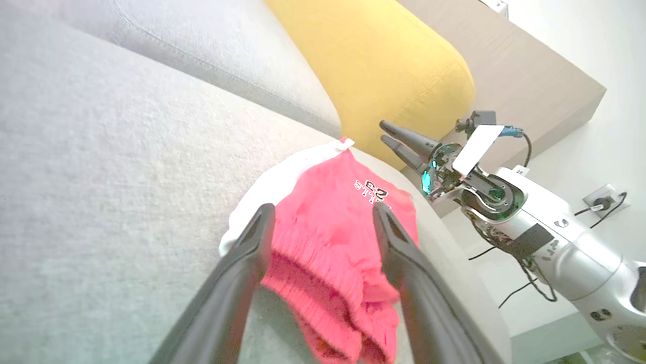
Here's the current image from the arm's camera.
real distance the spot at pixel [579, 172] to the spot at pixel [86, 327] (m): 1.234
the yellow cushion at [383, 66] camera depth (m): 0.661
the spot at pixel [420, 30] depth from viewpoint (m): 0.669
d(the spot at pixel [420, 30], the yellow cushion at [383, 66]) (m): 0.151
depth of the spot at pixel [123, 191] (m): 0.132
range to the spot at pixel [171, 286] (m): 0.120
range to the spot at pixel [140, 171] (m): 0.147
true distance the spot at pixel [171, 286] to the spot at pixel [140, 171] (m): 0.075
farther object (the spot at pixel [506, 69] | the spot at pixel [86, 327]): spot at pixel [506, 69]
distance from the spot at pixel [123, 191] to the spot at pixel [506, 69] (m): 1.014
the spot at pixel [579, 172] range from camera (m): 0.818
